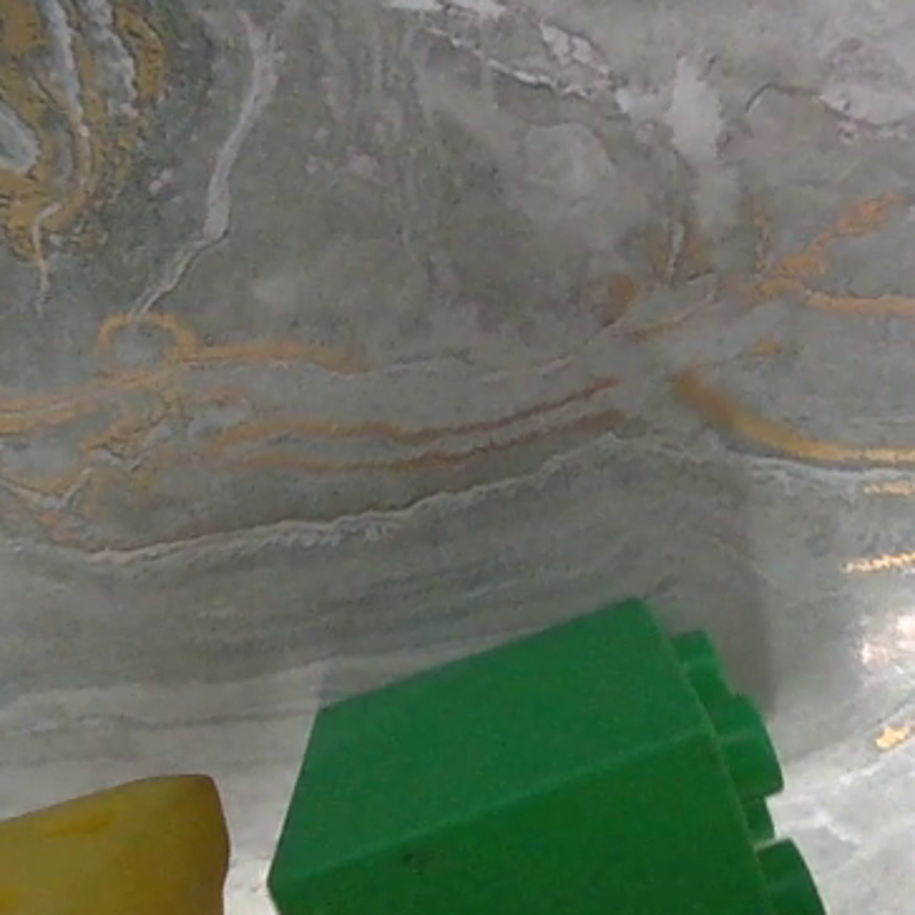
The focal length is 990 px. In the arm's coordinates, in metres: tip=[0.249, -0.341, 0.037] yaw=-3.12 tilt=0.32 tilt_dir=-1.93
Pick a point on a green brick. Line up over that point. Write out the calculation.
Green brick: pixel (544, 855)
Going straight down, the gripper lands at: (569, 827)
Error right in the picture: about -0.003 m
Error up in the picture: about 0.004 m
Picture right, in the arm's axes = (cos(yaw), sin(yaw)) = (cos(-3.12), sin(-3.12)) = (-1.000, -0.022)
Picture up, in the arm's axes = (-sin(yaw), cos(yaw)) = (0.022, -1.000)
Move = error right * picture right + error up * picture up = -0.003 * (-1.000, -0.022) + 0.004 * (0.022, -1.000) = (0.003, -0.004) m
Goal = tip + move = (0.249, -0.341) + (0.003, -0.004) = (0.252, -0.345) m
Length of the move = sqrt(0.003^2 + (-0.004)^2) = 0.005 m
Lined up to begin with (within 0.02 m)? 0.005 < 0.02, so yes
